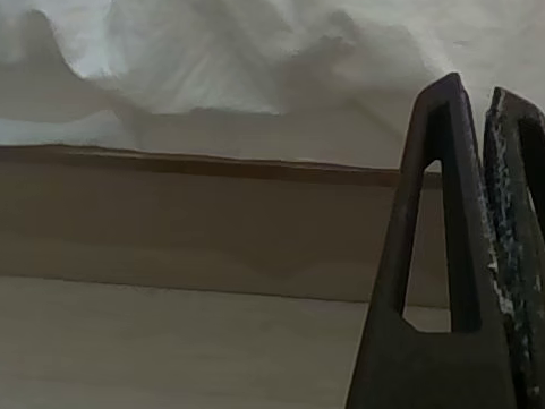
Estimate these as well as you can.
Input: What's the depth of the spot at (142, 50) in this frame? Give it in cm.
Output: Around 46.6 cm.
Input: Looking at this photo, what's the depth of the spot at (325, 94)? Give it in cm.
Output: 46.6 cm from the camera.
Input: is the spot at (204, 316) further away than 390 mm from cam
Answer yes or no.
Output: yes
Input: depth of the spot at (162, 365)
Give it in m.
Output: Maybe 0.868 m.
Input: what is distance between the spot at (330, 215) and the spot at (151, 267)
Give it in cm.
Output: They're about 25.7 cm apart.
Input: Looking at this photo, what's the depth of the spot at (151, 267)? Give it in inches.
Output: Looks like 35.9 in.
